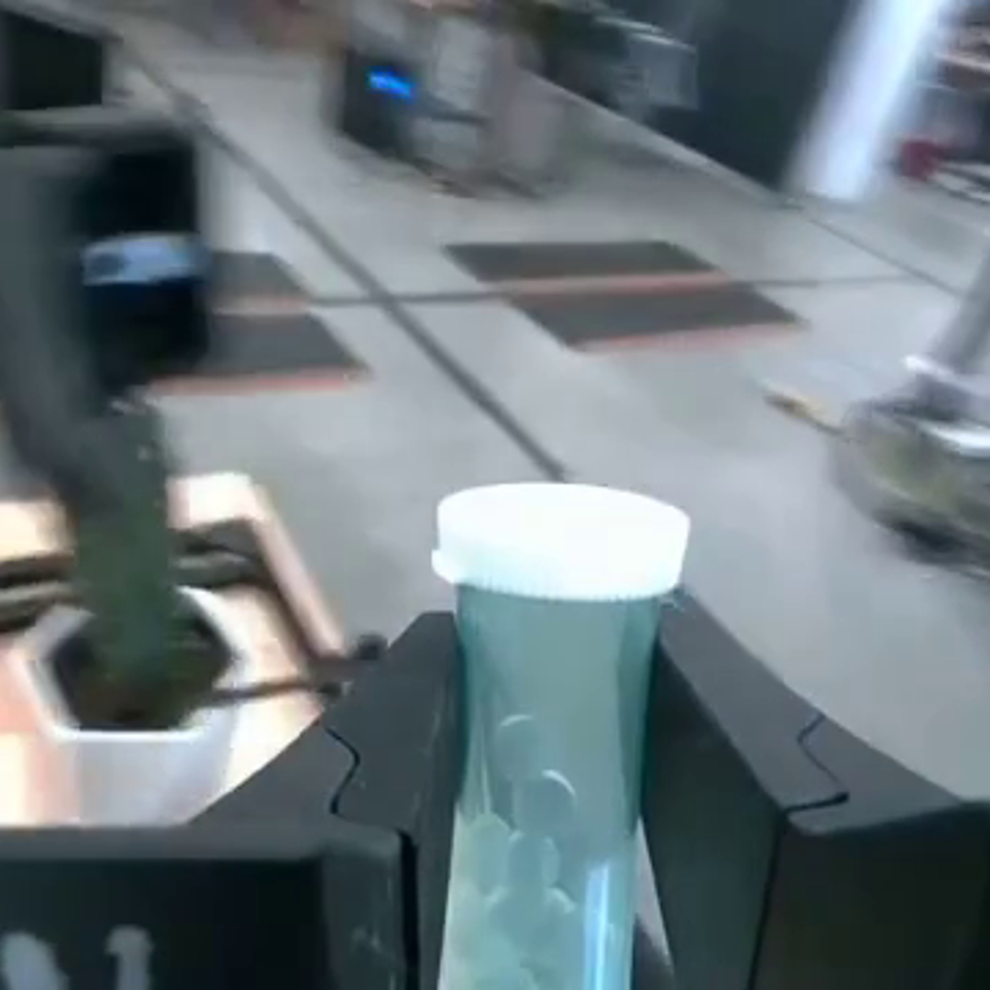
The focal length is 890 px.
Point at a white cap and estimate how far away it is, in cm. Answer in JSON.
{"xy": [537, 540], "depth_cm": 9.4}
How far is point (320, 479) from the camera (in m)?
2.555
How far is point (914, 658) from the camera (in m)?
2.382
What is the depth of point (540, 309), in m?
3.807
